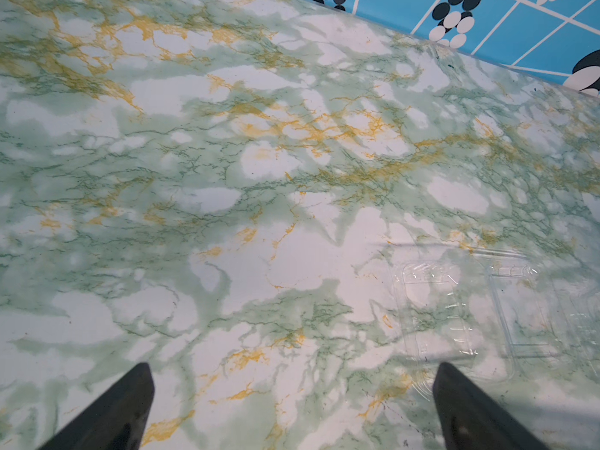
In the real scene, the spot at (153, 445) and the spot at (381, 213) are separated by 262 mm, point to point.
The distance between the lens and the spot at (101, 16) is 277 mm.
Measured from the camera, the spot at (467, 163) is 375 mm away.
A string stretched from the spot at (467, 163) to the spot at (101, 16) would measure 445 mm.
